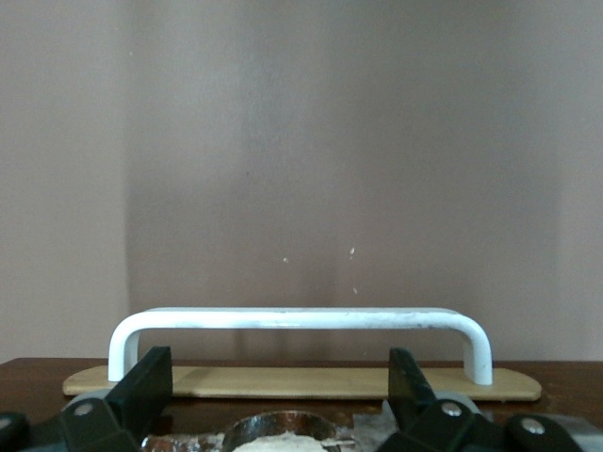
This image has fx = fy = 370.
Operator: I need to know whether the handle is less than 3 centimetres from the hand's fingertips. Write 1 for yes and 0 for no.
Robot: 0
